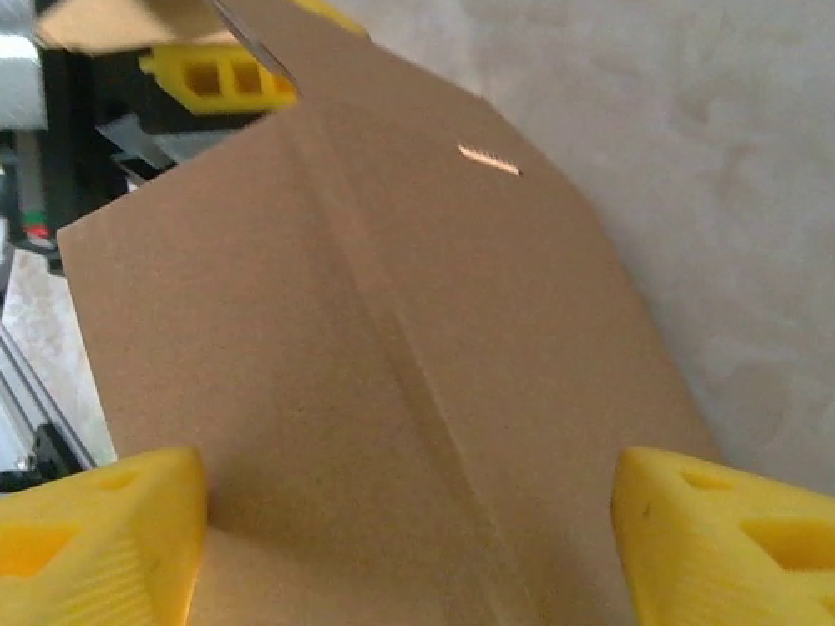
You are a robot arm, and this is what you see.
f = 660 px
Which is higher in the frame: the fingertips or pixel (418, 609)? The fingertips
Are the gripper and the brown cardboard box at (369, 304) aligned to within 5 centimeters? Yes
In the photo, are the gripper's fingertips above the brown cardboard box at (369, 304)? No
